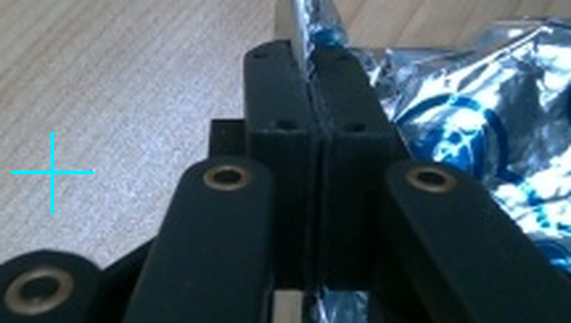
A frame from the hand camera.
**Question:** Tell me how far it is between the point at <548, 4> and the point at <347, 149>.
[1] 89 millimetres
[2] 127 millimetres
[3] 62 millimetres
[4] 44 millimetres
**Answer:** 1

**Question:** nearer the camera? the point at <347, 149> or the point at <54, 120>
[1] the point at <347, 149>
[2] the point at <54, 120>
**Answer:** 1

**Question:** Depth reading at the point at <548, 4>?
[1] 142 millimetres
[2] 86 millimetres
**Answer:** 1

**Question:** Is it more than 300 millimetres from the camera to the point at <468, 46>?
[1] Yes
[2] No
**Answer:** 2

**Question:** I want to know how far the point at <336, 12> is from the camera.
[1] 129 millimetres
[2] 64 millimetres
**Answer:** 1

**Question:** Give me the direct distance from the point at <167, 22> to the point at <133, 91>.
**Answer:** 19 millimetres

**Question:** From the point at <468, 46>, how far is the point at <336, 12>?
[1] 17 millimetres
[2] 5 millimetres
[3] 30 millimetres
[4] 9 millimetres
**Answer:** 3

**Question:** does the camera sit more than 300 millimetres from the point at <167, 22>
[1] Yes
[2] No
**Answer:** 2

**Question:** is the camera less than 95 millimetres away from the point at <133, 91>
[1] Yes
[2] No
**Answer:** 2

